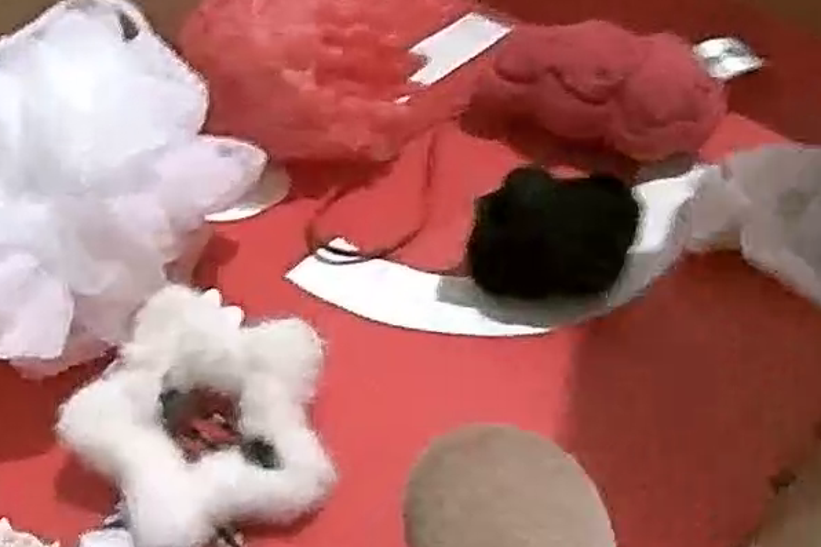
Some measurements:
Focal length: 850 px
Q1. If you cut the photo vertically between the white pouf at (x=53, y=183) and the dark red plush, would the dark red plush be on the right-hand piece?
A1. yes

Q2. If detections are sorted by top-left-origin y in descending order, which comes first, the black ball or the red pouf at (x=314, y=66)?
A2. the black ball

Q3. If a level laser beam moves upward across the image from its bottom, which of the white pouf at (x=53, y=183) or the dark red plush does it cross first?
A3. the white pouf

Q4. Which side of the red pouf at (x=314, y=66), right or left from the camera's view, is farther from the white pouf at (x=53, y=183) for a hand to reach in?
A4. right

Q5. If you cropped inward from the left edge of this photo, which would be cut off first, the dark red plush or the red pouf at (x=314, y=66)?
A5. the red pouf

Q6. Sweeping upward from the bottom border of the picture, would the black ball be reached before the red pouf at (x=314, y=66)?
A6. yes

